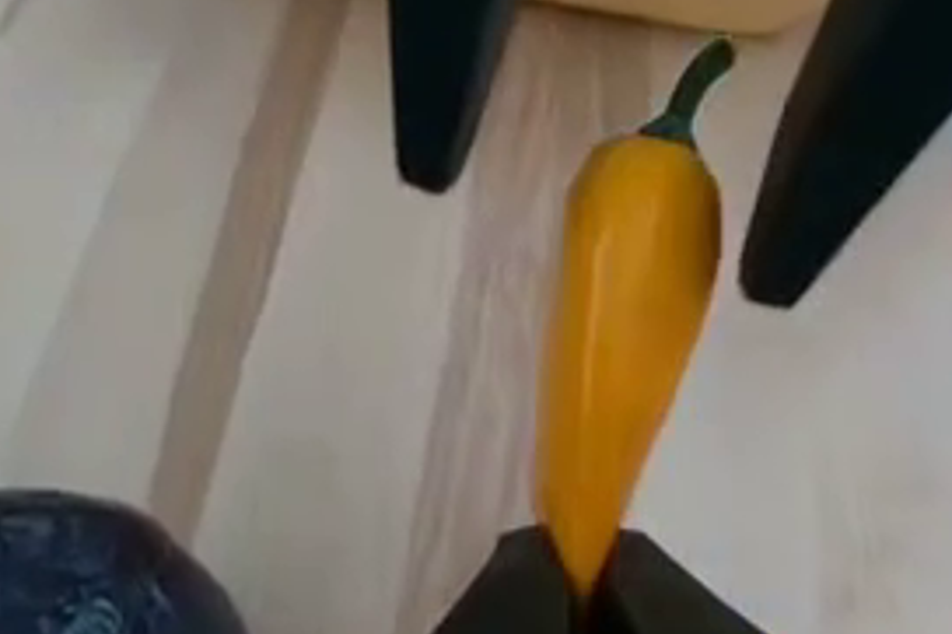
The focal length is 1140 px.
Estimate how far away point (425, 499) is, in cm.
24.7
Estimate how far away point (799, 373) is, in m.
0.277
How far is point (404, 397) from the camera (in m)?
0.259
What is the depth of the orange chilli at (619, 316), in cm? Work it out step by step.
Actual size ≈ 1.3 cm
Opposite edges: (553, 307), (702, 329)
Size in pixels = √((702 − 553)² + (329 − 307)²) = 151 px
Distance = focal length × actual size ÷ size in pixels = 1140 × 1.3 ÷ 151 = 9.8 cm
